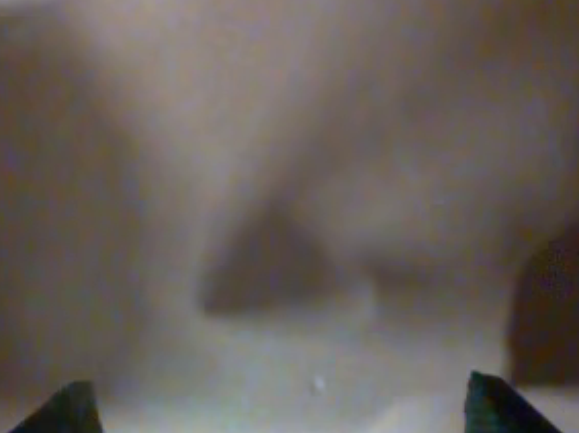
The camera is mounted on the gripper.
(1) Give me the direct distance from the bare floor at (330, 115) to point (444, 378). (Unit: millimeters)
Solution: 48
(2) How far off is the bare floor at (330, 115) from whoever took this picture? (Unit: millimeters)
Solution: 110
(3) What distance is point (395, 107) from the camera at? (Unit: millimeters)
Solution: 108
